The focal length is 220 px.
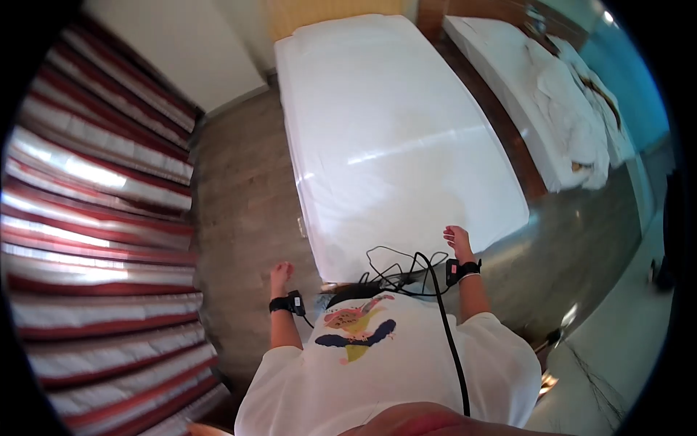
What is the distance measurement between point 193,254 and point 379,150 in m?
1.515

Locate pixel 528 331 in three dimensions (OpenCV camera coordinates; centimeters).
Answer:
(135.7, 76.6, 105.1)

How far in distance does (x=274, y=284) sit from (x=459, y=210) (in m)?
0.865

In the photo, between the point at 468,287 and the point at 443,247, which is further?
the point at 443,247

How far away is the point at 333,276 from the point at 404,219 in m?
0.411

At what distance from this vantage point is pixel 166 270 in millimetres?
1060

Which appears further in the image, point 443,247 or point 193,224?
point 193,224

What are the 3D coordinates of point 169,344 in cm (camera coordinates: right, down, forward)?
(-108.8, 75.0, 93.2)

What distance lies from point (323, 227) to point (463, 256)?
654mm

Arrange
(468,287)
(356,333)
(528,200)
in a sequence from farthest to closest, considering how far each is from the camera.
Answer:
(528,200) > (468,287) > (356,333)

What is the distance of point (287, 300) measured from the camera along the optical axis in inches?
21.89

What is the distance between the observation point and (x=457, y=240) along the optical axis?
1.889 ft

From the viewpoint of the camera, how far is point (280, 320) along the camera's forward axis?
0.505 metres

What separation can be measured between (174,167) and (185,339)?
3.975 feet

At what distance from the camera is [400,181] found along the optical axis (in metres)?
1.007

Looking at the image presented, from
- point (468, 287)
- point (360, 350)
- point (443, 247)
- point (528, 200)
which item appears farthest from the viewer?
point (528, 200)

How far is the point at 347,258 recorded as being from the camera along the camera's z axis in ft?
3.272

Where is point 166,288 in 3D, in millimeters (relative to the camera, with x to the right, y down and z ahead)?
(-1070, 378, 998)

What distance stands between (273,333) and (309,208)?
681 mm

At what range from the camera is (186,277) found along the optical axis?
4.094ft

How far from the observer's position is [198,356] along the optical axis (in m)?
1.079

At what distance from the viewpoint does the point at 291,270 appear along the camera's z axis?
66.3cm

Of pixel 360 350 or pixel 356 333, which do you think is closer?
pixel 360 350
